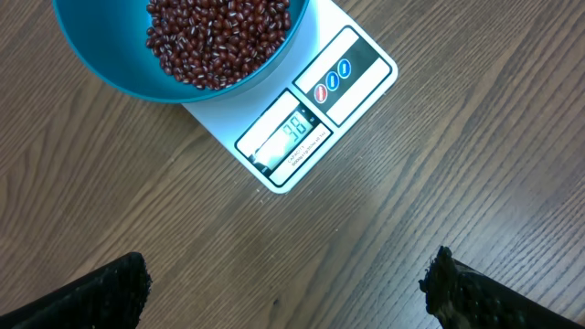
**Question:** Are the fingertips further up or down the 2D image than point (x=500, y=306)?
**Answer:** Up

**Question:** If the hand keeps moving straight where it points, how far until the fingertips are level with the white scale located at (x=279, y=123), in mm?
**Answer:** 173 mm

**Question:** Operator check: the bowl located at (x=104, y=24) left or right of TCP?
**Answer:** Left

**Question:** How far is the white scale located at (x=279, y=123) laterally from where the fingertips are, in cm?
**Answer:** Left 1.2 cm

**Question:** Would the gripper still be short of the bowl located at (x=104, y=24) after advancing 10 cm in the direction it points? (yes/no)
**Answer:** Yes

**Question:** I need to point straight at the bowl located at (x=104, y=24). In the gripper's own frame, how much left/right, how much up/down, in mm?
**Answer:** Left 138 mm and up 70 mm

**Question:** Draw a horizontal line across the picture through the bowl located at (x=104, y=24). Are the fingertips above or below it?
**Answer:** Below

